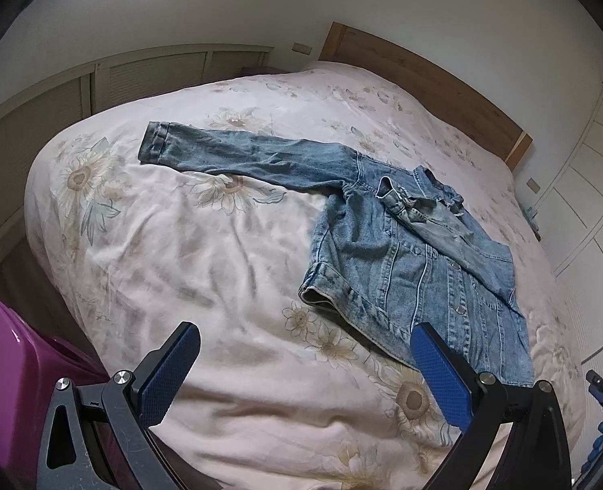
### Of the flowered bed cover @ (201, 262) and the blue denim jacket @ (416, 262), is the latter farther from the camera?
Yes

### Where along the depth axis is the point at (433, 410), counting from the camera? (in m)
0.221

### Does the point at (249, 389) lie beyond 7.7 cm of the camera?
Yes

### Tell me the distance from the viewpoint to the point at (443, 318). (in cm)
31.7

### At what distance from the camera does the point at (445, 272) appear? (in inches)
15.5

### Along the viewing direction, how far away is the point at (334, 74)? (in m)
1.297

